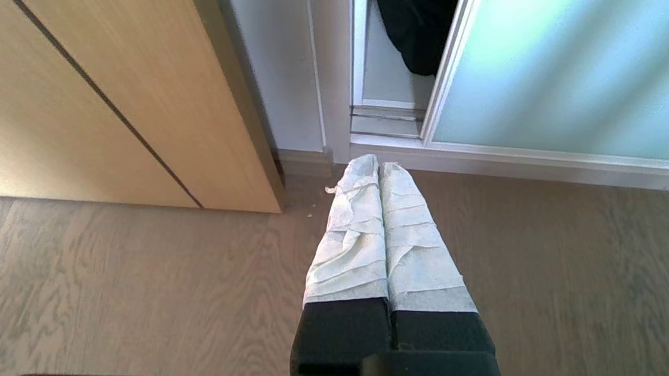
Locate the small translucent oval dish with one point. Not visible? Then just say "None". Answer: None
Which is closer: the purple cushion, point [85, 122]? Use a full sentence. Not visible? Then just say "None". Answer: None
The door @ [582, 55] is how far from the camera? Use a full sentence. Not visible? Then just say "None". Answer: Measured from the camera, the door @ [582, 55] is 20.0 inches away.
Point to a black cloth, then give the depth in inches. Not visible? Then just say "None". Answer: [418, 14], 26.9 inches
